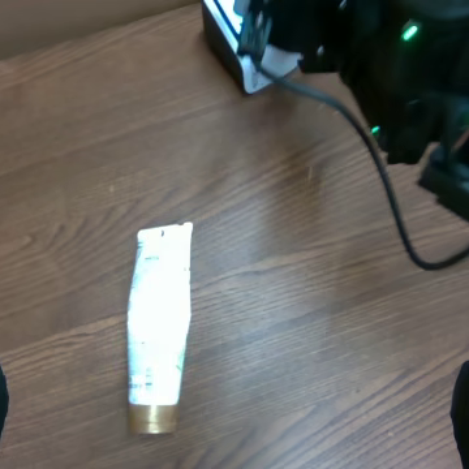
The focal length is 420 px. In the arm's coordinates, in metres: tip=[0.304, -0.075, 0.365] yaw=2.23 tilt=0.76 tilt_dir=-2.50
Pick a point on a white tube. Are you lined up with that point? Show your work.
White tube: pixel (159, 295)
Spot straight below the gripper: (215, 372)
Gap right in the image ≈ -0.060 m
Gap up in the image ≈ 0.078 m
Image right, in the arm's axes = (cos(yaw), sin(yaw)) = (cos(2.23), sin(2.23)) = (-0.612, 0.790)
Image up, in the arm's axes = (-sin(yaw), cos(yaw)) = (-0.790, -0.612)
Move = gap right * image right + gap up * image up = -0.060 * (-0.612, 0.790) + 0.078 * (-0.790, -0.612) = (-0.025, -0.095) m
New position = tip + move = (0.304, -0.075) + (-0.025, -0.095) = (0.279, -0.170) m
Length of the move = sqrt((-0.025)^2 + (-0.095)^2) = 0.098 m
Lined up (within 0.02 m)? 0.098 >= 0.02, so no
